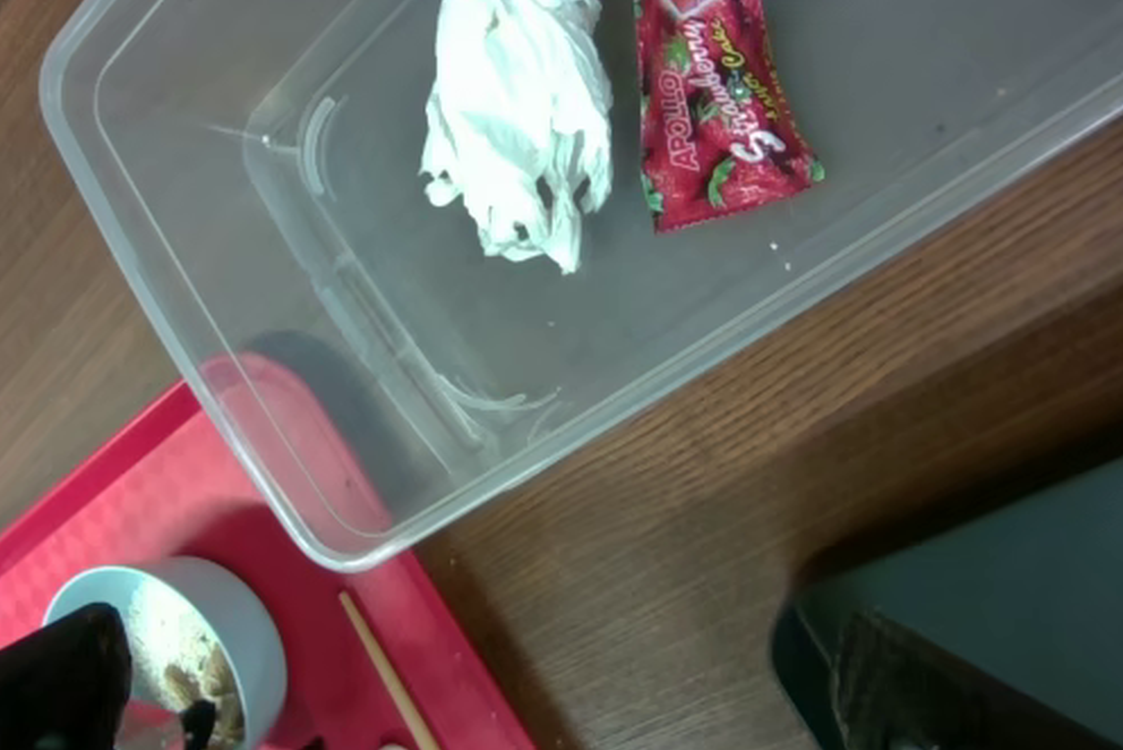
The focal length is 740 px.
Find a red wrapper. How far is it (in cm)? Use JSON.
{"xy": [730, 159], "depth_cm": 23.6}
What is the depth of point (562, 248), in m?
0.256
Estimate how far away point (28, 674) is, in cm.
7.4
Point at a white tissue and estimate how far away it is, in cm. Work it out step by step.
Location: (519, 103)
Opposite edges: (429, 120), (607, 120)
Apparent span = 607 - 429 = 178 px
Actual span ≈ 6.2 cm
Depth = focal length * actual span / apparent span = 740 * 6.2 / 178 = 25.8 cm
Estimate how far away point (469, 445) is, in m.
0.295
